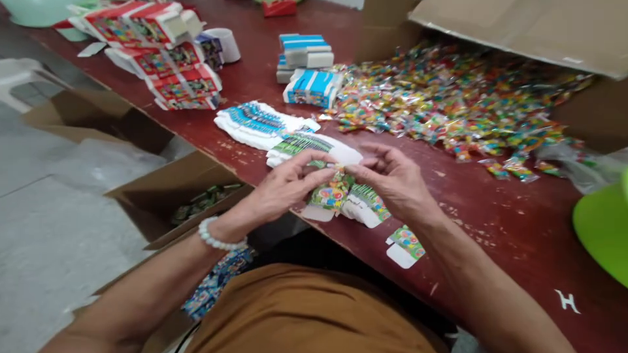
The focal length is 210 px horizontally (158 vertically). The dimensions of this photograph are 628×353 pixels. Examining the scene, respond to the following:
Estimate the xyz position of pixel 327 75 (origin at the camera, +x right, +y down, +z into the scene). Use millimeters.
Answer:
(38, -366, 543)

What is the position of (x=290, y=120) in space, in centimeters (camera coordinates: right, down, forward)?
(-5.6, -18.0, 49.4)

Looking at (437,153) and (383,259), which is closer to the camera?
(383,259)

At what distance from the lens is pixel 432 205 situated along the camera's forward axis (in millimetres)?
219

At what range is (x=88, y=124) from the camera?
1.066 metres

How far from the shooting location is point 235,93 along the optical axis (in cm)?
58.9

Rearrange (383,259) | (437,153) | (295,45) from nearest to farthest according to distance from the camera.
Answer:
(383,259), (437,153), (295,45)

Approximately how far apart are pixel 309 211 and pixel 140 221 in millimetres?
938

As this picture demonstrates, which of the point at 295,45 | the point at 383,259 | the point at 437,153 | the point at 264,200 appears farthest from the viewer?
the point at 295,45

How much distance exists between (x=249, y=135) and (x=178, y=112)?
237mm

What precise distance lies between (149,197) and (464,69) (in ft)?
3.877

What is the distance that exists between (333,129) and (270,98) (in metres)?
0.231

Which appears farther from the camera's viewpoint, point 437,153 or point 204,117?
point 204,117

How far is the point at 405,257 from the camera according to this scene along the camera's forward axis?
0.341m

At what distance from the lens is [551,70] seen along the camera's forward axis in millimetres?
434

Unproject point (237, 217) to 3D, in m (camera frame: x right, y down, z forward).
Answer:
(-0.078, 0.055, 0.218)

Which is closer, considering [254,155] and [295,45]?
[254,155]

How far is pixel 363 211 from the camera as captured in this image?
1.199 ft

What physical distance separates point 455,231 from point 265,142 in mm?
394

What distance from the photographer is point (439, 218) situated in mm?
216

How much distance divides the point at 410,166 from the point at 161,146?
153.3cm

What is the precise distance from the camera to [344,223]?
377mm

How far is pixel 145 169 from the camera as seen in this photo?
3.711ft
